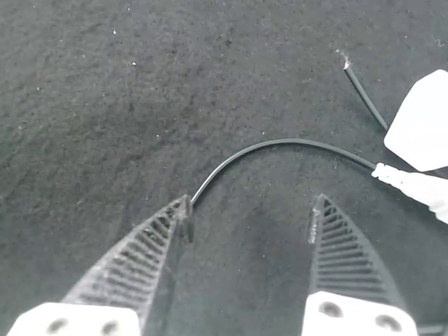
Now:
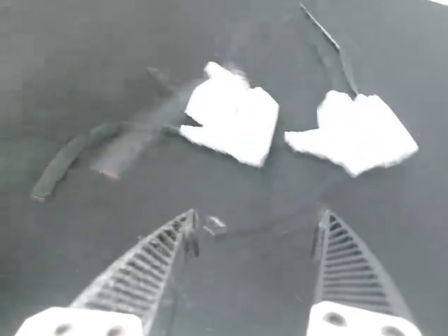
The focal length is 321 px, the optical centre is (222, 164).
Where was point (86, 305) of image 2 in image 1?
on the gripper
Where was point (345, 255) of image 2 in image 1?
on the gripper
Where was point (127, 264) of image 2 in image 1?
on the gripper
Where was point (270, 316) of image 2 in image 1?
out of view
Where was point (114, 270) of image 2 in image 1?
on the gripper
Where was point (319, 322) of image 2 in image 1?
on the gripper
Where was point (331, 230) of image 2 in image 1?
on the gripper
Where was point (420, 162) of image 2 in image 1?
out of view
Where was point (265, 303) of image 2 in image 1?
out of view
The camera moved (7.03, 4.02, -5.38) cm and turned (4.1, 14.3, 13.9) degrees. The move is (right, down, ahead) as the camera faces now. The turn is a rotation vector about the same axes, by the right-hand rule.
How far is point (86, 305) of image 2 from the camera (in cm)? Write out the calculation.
Match in image 1: it moves with the camera, so can't triangulate
Depth by eye ≈ 8.0 cm
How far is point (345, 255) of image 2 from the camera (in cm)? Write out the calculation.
Match in image 1: it moves with the camera, so can't triangulate
Depth by eye ≈ 9.8 cm
